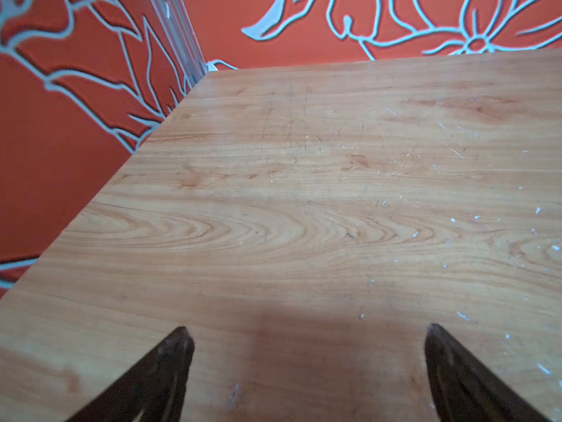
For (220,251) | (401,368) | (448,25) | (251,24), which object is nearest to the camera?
(401,368)

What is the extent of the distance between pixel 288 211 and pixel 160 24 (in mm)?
421

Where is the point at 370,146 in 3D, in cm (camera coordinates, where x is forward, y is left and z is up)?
(25.0, -10.0, 6.7)

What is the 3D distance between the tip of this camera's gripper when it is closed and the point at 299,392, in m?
0.06

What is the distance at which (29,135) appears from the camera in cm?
27.3

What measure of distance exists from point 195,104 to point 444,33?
0.42 m

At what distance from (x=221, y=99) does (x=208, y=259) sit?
27.4 cm

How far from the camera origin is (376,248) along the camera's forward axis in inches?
6.98

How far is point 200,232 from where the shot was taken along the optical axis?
0.22 meters

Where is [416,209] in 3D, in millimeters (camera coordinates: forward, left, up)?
(191, -116, 2)

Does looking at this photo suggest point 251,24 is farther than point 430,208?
Yes

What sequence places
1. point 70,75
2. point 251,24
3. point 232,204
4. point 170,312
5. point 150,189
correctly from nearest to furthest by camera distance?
point 170,312 < point 232,204 < point 150,189 < point 70,75 < point 251,24

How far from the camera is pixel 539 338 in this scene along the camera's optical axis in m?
0.12

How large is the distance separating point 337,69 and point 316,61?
0.07 meters

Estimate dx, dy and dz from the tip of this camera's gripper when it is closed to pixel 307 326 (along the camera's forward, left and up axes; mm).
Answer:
(60, -9, -23)

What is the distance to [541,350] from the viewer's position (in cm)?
12.0

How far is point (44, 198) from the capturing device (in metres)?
0.29

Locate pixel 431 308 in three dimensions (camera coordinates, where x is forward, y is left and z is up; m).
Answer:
(0.145, -0.097, -0.058)

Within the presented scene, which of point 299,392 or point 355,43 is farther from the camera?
point 355,43

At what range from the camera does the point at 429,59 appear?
1.135ft

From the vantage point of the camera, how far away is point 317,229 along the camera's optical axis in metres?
0.20

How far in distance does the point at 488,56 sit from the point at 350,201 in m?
0.34

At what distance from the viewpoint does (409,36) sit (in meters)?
0.37

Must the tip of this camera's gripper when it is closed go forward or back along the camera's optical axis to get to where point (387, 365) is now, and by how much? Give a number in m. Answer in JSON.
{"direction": "forward", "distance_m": 0.038}

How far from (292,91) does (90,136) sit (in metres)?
0.28

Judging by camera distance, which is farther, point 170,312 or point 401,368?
point 170,312

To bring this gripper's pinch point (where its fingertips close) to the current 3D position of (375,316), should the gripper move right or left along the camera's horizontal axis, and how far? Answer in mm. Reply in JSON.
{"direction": "right", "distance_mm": 53}
